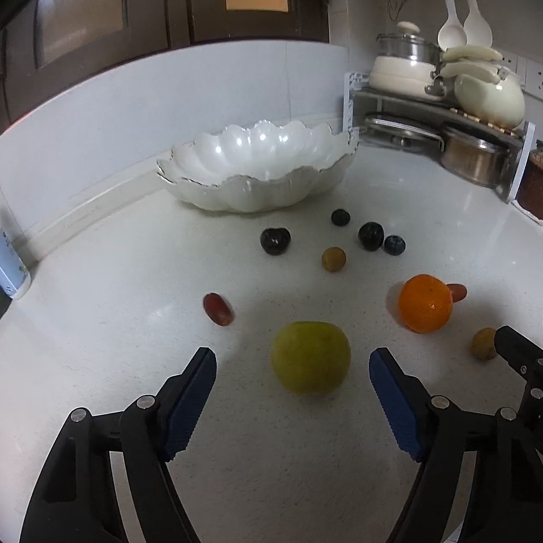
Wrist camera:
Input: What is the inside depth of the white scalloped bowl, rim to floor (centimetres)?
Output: 6.3
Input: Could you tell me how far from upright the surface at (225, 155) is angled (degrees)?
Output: 43
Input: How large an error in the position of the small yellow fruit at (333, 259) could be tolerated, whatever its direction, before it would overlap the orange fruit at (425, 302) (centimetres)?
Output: 6.2
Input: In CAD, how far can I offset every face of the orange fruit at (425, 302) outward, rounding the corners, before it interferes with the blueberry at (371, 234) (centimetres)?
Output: 7.2
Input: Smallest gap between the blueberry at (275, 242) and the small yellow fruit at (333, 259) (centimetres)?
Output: 3.8
